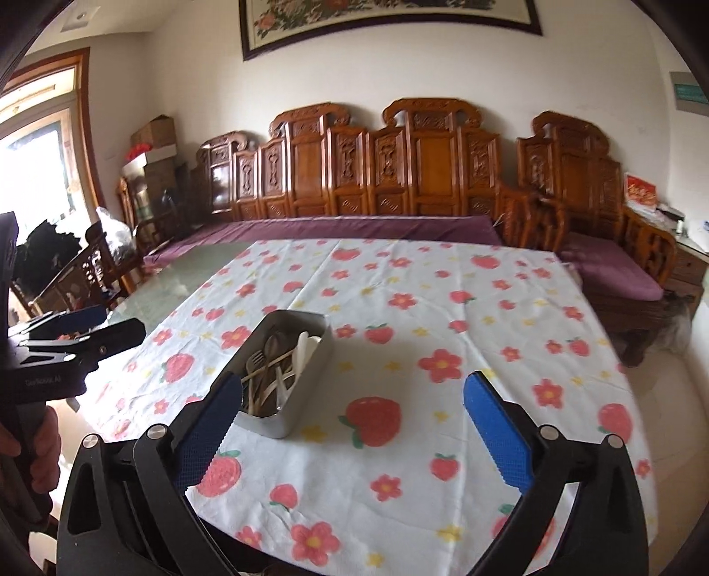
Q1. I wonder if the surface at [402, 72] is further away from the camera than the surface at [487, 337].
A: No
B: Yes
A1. B: Yes

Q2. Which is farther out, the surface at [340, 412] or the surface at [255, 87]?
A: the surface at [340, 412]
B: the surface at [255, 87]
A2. B: the surface at [255, 87]

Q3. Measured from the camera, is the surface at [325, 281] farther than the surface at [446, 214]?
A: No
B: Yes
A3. A: No

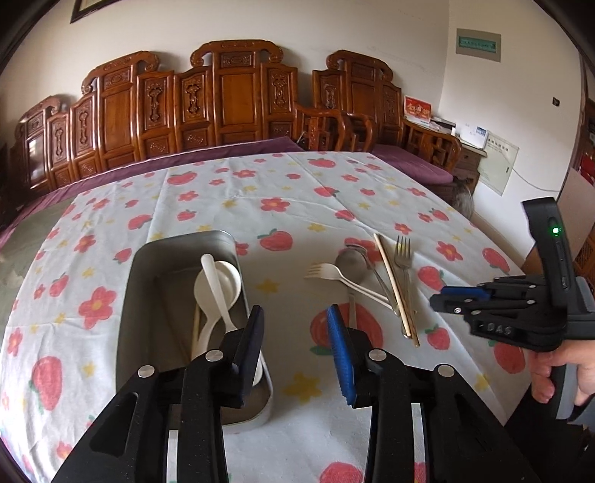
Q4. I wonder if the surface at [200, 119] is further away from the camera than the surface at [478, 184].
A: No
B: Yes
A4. A: No

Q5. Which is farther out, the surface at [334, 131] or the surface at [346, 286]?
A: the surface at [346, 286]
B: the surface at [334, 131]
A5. B: the surface at [334, 131]

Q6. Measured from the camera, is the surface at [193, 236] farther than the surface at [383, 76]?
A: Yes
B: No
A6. B: No

